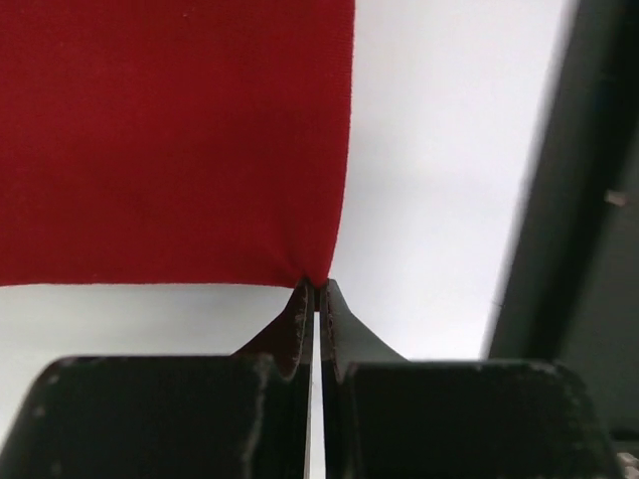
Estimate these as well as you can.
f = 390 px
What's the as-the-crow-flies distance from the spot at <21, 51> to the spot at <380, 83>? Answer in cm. Straight line: 11.8 cm.
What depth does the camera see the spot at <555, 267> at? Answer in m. The spot at <555, 267> sits about 0.169 m away.
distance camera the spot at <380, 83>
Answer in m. Depth: 0.138 m.
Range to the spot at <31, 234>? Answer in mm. 153 mm, roughly.
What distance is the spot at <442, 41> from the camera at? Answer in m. The depth is 0.132 m.
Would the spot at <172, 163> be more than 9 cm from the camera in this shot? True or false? True.
